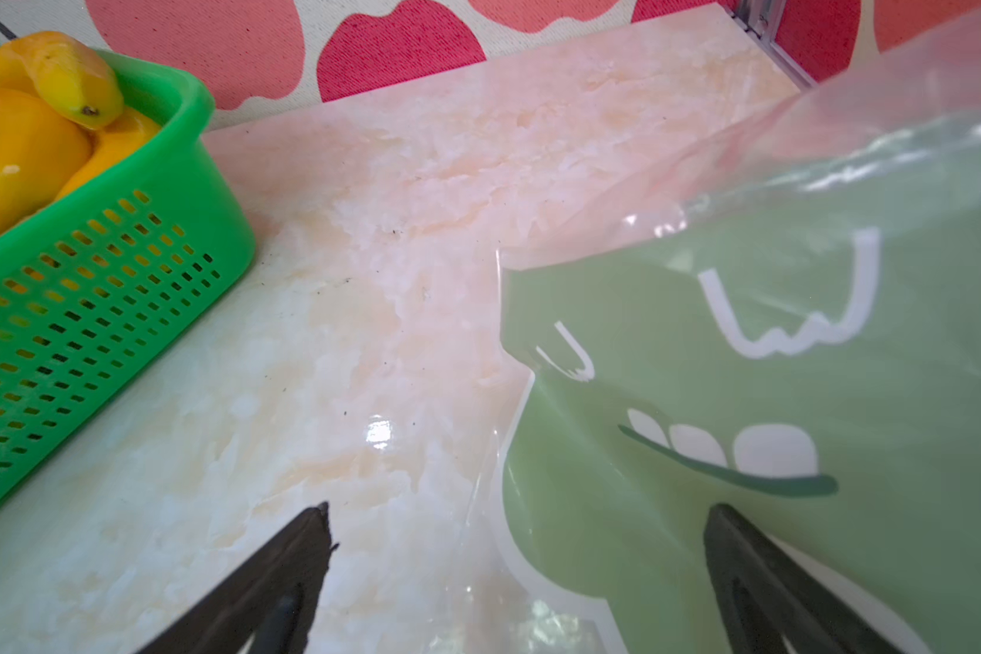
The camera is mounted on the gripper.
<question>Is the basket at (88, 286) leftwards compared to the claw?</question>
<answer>yes</answer>
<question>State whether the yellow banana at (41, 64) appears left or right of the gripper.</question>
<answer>left</answer>
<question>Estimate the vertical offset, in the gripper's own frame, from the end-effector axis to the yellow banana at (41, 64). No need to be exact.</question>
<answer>You'd move 10 centimeters up.</answer>
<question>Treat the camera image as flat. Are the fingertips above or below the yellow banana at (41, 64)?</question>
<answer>In the camera image, the fingertips are below the yellow banana at (41, 64).</answer>
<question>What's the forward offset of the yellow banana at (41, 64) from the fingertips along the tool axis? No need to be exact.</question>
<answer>I'd say 17 centimeters.</answer>
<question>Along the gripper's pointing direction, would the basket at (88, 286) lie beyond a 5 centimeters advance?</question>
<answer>yes</answer>
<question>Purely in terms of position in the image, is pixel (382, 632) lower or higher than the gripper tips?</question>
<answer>Pixel (382, 632) is lower in the image.</answer>
